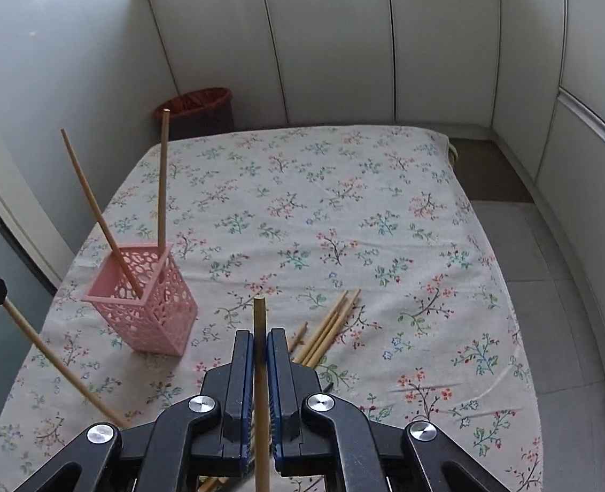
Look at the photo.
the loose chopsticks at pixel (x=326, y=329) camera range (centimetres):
32
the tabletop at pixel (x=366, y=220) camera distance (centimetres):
43
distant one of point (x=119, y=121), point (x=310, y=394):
point (x=119, y=121)
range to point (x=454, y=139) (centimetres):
116
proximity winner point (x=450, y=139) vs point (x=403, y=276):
point (x=403, y=276)
